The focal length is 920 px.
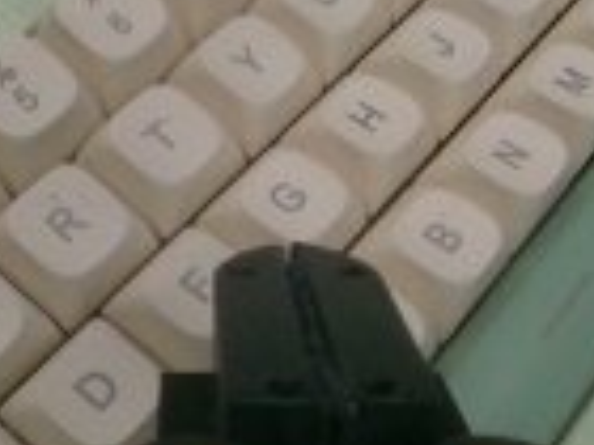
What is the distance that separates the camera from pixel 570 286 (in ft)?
0.419

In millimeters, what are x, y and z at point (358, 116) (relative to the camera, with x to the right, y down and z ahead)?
(8, -15, 136)

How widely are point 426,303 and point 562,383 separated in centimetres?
2.0

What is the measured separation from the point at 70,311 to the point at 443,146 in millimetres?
63

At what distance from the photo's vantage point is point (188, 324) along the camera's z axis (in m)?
0.112

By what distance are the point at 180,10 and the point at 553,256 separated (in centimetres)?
6.5

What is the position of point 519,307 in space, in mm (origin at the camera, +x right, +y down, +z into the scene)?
(29, 11, 125)

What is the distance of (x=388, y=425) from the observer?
0.244 feet

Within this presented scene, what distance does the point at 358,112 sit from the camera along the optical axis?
13.6 centimetres

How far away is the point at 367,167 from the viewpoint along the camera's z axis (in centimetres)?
13.2

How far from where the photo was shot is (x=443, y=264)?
12.5 centimetres

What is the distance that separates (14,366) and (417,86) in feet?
0.240

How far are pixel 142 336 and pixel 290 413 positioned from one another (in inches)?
1.71

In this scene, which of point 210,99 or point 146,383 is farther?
point 210,99

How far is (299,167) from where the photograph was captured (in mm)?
129

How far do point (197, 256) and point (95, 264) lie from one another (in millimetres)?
13

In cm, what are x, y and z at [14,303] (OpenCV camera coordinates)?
(-3.5, 1.0, 11.0)

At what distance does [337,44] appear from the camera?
0.470 feet

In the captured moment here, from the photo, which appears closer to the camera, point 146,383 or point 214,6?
point 146,383

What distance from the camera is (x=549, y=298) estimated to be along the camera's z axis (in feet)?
0.415
